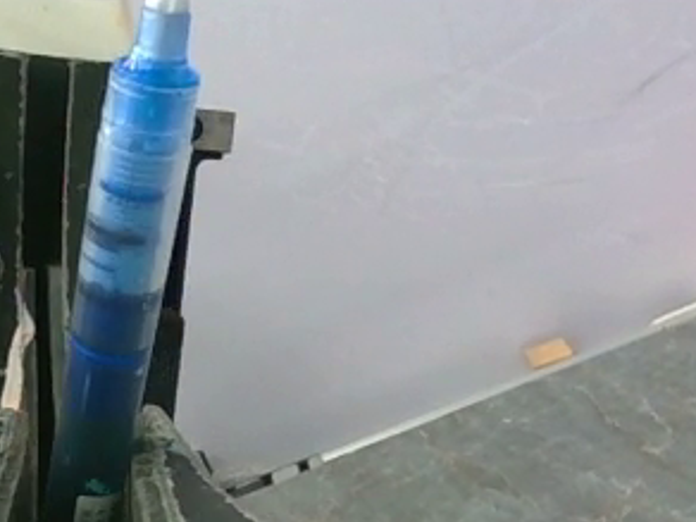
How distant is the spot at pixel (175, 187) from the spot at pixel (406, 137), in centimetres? 68.7 centimetres
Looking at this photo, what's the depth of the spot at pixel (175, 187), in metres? 0.103 metres
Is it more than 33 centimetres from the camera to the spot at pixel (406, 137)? yes
